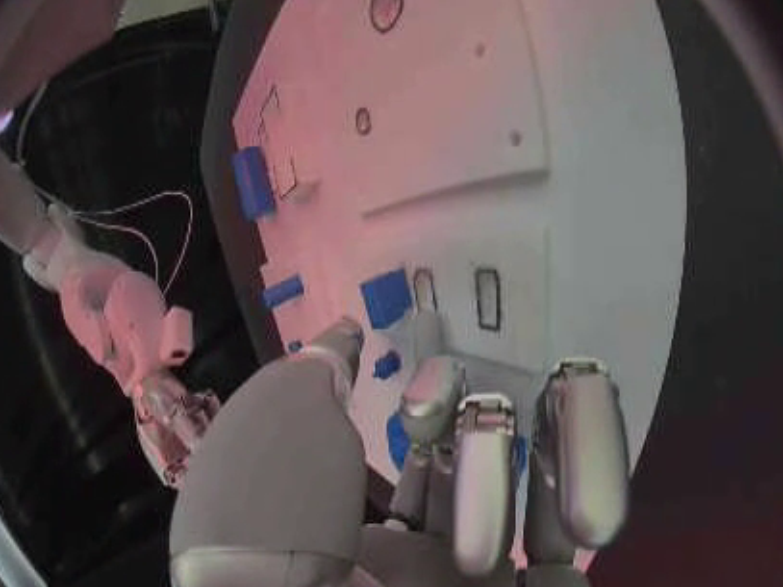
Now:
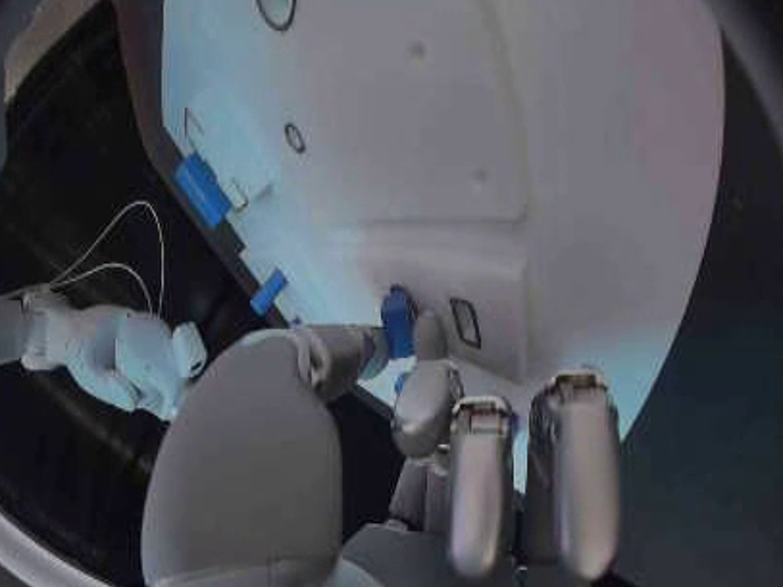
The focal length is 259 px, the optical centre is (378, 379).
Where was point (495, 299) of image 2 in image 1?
[518, 260]
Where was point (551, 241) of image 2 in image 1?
[567, 200]
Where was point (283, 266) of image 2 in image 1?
[305, 270]
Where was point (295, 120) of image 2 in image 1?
[368, 105]
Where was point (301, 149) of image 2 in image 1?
[366, 131]
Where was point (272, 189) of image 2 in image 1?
[321, 182]
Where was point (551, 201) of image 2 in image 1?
[566, 163]
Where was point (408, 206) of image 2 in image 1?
[451, 174]
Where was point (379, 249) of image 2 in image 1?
[412, 232]
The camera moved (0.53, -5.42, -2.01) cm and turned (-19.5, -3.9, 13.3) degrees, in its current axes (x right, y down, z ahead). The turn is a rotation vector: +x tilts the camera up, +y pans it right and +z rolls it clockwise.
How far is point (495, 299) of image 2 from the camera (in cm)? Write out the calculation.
In image 1: (518, 260)
Lens distortion: too large to triangulate
Depth ≈ 8.8 cm
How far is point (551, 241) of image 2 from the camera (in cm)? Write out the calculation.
In image 1: (567, 200)
Lens distortion: too large to triangulate
Depth ≈ 6.3 cm
